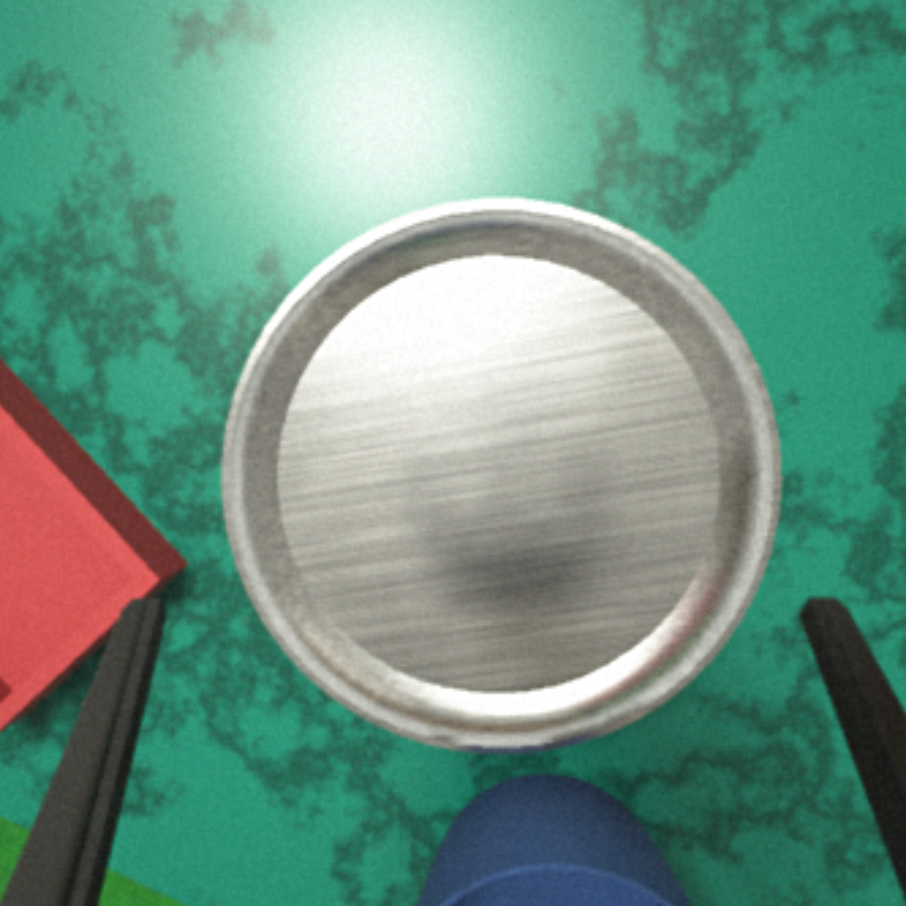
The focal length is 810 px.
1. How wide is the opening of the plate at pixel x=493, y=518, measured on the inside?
About 18.7 centimeters.
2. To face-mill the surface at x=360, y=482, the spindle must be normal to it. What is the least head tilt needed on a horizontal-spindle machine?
About 90°.
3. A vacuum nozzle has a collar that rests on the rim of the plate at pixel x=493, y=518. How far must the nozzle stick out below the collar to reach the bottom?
About 1.5 centimeters.
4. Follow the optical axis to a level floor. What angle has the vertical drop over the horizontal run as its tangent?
About 84°.
